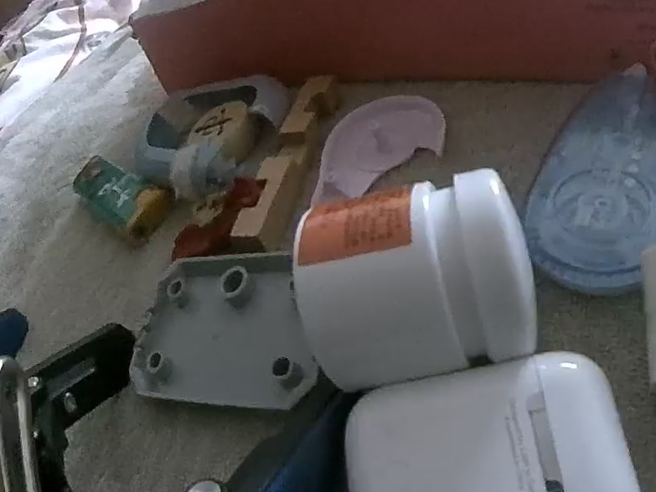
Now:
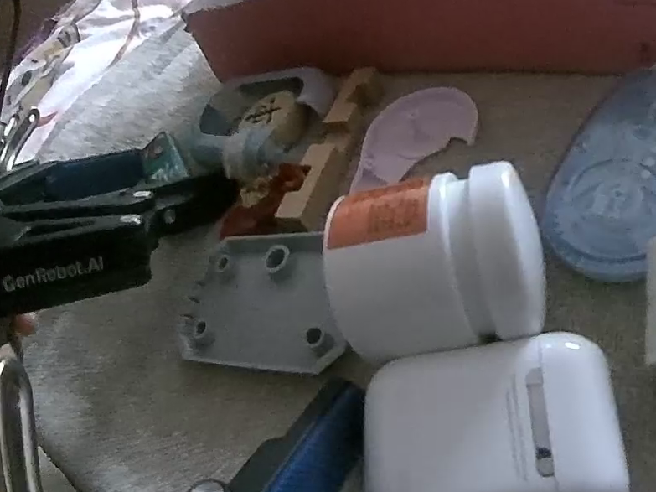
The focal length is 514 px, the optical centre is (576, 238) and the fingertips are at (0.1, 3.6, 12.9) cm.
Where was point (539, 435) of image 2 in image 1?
[547, 464]
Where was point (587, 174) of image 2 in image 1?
[568, 184]
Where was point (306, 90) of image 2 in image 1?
[260, 99]
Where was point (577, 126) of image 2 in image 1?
[551, 135]
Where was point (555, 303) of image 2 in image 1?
[543, 321]
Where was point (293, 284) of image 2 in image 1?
[255, 309]
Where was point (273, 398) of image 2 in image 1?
[241, 437]
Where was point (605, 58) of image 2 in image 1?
[574, 64]
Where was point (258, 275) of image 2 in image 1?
[215, 300]
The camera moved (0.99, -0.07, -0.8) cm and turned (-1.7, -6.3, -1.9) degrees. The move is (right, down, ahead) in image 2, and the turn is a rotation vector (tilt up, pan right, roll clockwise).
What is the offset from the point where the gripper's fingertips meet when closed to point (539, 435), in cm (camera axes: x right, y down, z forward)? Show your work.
Same point in image 1: (547, 464)
Lens distortion: significant, but it mostly cancels in the depth
Without the rotation = (547, 464) rotated by (1.7, 6.3, 1.9) degrees = (596, 446)
Disparity in x = 596 - 539 = 57 px
Pixels from centre = 596 - 576 = 20 px
Depth = (focal length * move right - pixels from centre * move ahead) / disparity = (514 * 0.99 - 20 * (-0.8)) / 57 = (508.86 - (-16)) / 57 = 524.86 / 57 = 9.2 cm
Right of the camera ~ -0.7 cm
Down from the camera ~ 3.7 cm
Offset = (right, down, depth) - fingertips = (-0.7, 3.7, 9.2) - (0.1, 3.6, 12.9) = (-0.8, 0.1, -3.7) cm
Between the fingers? maybe
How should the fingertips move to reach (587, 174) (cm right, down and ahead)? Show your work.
Same point in image 1: (568, 184)
Lens distortion: small
Without the rotation = (568, 184) rotated by (1.7, 6.3, 1.9) degrees = (627, 169)
Disparity in x = 627 - 587 = 40 px
Pixels from centre = 627 - 576 = 51 px
Depth = (focal length * move right - pixels from centre * move ahead) / disparity = (514 * 0.99 - 51 * (-0.8)) / 40 = (508.86 - (-40.8)) / 40 = 549.66 / 40 = 13.7 cm
Right of the camera = (x - centre x) * depth / focal length = (587 - 576) * 13.7 / 514 = 0.3 cm
Down from the camera = (y - centre y) * depth / focal length = (174 - 238) * 13.7 / 514 = -1.7 cm
Offset = (right, down, depth) - fingertips = (0.3, -1.7, 13.7) - (0.1, 3.6, 12.9) = (0.2, -5.3, 0.8) cm
Between the fingers? no
